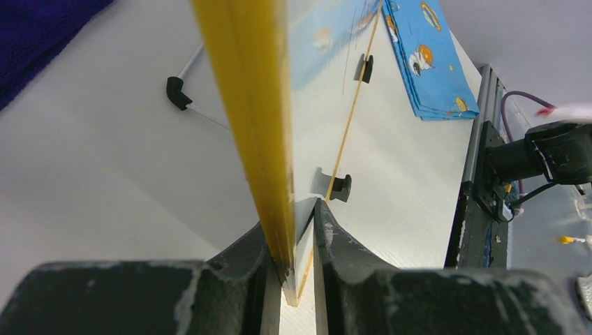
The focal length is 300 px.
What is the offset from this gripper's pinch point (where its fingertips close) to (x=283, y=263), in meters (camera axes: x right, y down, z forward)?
(-0.004, 0.012, -0.053)

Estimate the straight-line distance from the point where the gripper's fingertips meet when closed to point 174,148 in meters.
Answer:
0.116

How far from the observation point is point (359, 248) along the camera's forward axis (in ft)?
0.286

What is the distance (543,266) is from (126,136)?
0.685 meters

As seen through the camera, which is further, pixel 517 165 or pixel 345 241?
pixel 517 165

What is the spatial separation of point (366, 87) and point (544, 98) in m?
0.577

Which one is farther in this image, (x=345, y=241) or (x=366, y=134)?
(x=366, y=134)

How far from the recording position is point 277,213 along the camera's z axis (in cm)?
7.4

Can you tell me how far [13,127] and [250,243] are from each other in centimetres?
17.0

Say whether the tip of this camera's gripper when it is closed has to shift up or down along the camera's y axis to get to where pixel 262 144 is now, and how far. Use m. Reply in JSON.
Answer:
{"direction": "up", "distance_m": 0.023}

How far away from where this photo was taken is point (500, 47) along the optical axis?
2.170 feet

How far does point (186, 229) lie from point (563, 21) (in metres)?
0.773

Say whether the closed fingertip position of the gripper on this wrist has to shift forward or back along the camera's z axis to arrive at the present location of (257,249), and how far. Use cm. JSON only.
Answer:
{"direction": "back", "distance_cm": 6.3}

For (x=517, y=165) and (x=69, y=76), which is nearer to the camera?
(x=69, y=76)

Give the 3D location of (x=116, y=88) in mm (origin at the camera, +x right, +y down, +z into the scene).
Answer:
(-126, -54, 204)

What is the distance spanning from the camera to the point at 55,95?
0.598 feet

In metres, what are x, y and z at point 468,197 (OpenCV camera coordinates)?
(0.247, 0.042, 0.443)

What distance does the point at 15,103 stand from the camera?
0.559ft

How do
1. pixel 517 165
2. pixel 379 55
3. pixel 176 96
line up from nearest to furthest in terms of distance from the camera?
1. pixel 176 96
2. pixel 379 55
3. pixel 517 165

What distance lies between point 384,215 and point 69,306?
32.0 centimetres

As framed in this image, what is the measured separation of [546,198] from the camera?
66.3 cm

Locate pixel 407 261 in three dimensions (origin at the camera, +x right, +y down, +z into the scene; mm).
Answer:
(116, 101, 327)

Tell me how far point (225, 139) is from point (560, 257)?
2.369ft

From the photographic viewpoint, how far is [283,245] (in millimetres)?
87

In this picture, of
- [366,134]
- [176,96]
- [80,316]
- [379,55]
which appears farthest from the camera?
[379,55]

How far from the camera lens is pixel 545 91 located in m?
0.680

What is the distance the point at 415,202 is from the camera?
14.42 inches
